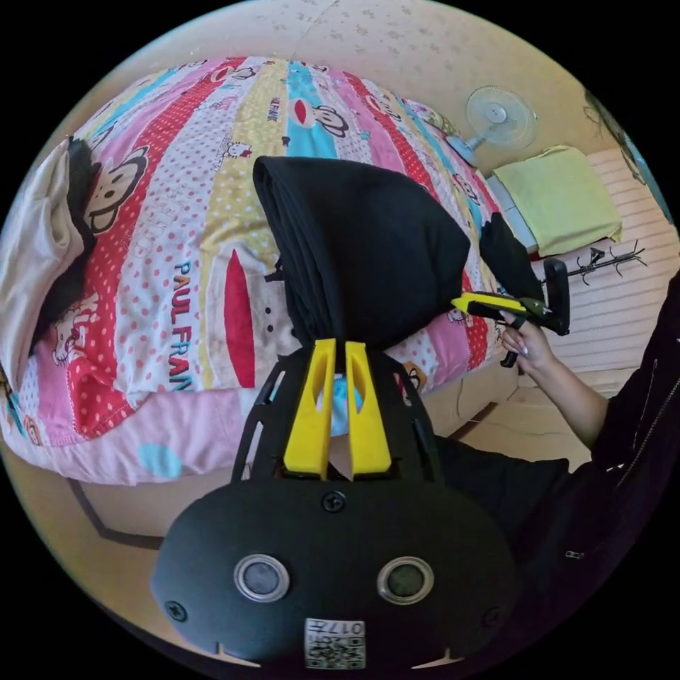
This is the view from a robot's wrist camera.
Operator: Distance of the point at column 244, row 196 from camera < 0.14 metres?
Robot: nope
Operator: Distance of the point at column 343, row 490 from camera < 0.03 metres?
Robot: nope
Operator: Distance of the point at column 202, row 223 from camera < 0.08 metres?
Robot: nope
Operator: Distance of the point at column 450, row 198 from camera < 0.32 metres?
Robot: nope
Operator: Distance of the point at column 240, row 265 from camera < 0.49 metres?
Robot: yep
Operator: Distance of the point at column 219, row 378 from camera < 0.1 metres?
Robot: nope
Operator: Distance of the point at column 405, row 458 from the lens?
Robot: 0.063 metres
